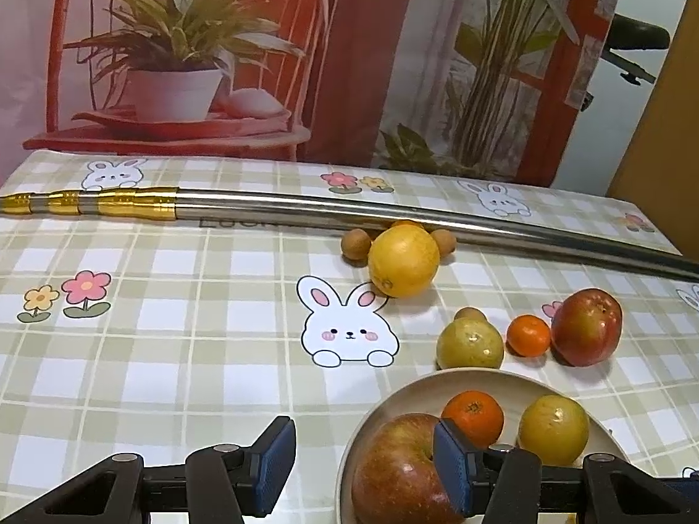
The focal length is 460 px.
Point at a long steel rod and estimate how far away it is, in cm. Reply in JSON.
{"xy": [131, 203], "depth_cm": 37.7}
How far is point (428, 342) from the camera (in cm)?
34.7
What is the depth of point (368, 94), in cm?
67.5
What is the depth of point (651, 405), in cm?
34.0
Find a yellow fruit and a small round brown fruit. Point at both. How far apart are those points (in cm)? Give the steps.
Yellow fruit: pixel (402, 259), depth ≈ 34.5 cm
Small round brown fruit: pixel (355, 245), depth ≈ 38.9 cm
Difference in the image plane ≈ 4.0 cm
Depth difference = 38.9 − 34.5 = 4.4 cm
Distance = √(difference in the image plane² + depth difference²) = √(4.0² + 4.4²) = 5.9 cm
